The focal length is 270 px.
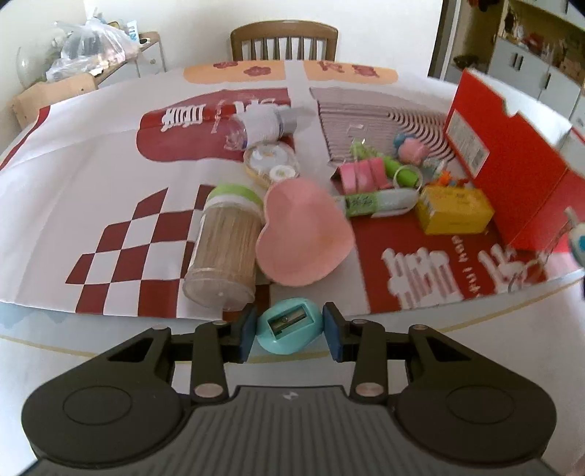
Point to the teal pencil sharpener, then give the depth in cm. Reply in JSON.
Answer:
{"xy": [289, 325], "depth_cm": 13.9}

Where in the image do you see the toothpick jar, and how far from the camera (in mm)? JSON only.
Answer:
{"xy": [225, 249], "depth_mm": 166}

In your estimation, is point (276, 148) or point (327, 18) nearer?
point (276, 148)

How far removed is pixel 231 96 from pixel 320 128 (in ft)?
0.531

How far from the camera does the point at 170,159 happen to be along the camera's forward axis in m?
0.276

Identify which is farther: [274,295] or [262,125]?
[262,125]

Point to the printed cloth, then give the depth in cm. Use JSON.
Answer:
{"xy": [91, 154], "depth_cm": 29.6}

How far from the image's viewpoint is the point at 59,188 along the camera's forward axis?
257 millimetres

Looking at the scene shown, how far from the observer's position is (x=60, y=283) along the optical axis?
18.1 cm

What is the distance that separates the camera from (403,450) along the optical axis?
38 mm

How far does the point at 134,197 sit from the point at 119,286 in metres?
0.103

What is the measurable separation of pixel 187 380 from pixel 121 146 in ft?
1.013

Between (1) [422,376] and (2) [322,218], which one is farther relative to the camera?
(2) [322,218]

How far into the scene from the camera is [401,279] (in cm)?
19.5

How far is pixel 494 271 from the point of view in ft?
0.652

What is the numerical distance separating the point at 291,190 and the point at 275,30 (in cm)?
109.4

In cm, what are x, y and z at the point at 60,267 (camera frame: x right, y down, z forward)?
(-21.8, 2.2, 19.1)

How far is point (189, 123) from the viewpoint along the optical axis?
322 mm

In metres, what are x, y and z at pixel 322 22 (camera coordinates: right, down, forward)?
(0.142, -0.954, 0.890)

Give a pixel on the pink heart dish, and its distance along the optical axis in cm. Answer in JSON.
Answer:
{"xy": [302, 238], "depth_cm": 18.6}

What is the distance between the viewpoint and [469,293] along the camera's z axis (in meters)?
0.187
